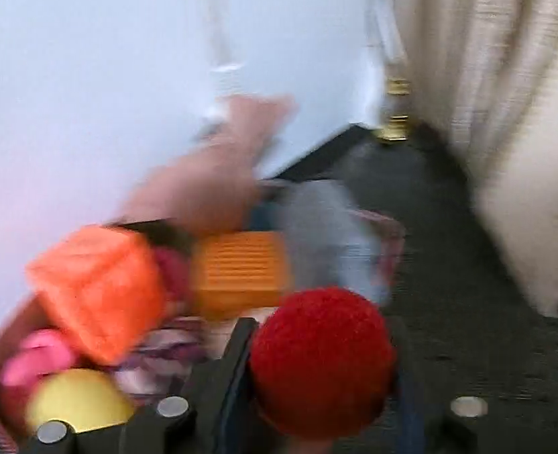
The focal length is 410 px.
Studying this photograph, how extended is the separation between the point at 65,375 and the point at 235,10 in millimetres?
275

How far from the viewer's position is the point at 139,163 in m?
0.282

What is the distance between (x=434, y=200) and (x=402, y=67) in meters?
0.182

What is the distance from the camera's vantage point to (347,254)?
204 millimetres

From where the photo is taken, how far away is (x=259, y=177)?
270mm

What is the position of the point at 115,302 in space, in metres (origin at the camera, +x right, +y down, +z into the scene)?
(-0.085, 0.039, 0.200)

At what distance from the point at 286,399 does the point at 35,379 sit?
173 mm

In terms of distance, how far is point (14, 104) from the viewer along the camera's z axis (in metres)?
0.184

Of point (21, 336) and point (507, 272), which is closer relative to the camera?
point (21, 336)

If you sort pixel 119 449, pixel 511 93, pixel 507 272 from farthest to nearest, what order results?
1. pixel 507 272
2. pixel 511 93
3. pixel 119 449

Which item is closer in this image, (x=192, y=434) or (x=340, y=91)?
(x=192, y=434)

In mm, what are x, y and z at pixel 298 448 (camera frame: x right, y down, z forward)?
(6, 94, 156)

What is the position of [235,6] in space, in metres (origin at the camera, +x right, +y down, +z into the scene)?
(-0.038, -0.171, 0.288)

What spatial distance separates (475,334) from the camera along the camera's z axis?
0.911 ft

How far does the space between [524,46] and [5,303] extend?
1.388ft

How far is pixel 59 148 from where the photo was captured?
222 millimetres

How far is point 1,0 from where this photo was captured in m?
0.150

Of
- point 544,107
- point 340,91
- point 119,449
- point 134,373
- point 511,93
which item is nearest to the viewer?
point 119,449

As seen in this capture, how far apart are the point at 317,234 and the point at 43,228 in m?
0.171

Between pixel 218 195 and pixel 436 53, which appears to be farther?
pixel 436 53

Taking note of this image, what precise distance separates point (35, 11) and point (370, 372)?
22.6 cm

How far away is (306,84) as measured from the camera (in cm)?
42.6

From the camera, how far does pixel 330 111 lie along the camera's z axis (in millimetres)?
495
